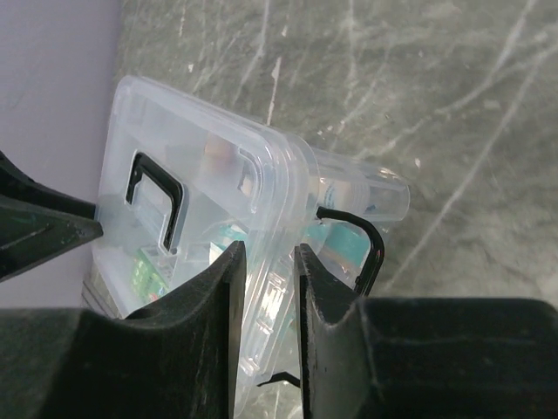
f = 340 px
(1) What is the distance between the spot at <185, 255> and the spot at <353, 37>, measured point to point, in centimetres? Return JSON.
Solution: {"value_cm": 21.4}
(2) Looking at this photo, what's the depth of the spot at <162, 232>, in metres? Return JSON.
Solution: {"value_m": 0.211}
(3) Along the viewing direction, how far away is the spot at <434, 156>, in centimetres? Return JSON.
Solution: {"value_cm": 22.6}
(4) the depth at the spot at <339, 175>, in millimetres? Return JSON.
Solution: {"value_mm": 182}
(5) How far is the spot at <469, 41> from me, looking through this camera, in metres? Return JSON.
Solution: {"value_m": 0.213}
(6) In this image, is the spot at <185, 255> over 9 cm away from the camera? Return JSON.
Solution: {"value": true}
